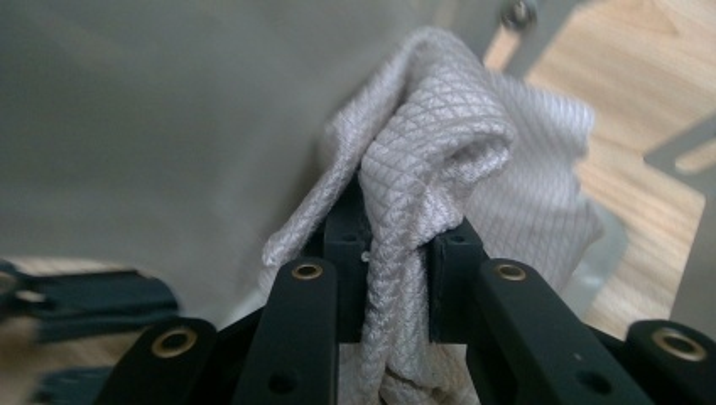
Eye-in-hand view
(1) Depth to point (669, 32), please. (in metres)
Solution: Looks like 0.164 m.
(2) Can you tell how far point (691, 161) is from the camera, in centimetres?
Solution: The depth is 14.2 cm.
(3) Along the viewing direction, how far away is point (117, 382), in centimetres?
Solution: The depth is 4.9 cm.
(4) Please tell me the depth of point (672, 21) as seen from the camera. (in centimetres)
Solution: About 16.6 cm from the camera.
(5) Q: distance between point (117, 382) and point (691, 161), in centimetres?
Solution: Roughly 19.2 cm in a straight line.
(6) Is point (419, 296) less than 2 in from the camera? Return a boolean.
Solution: false
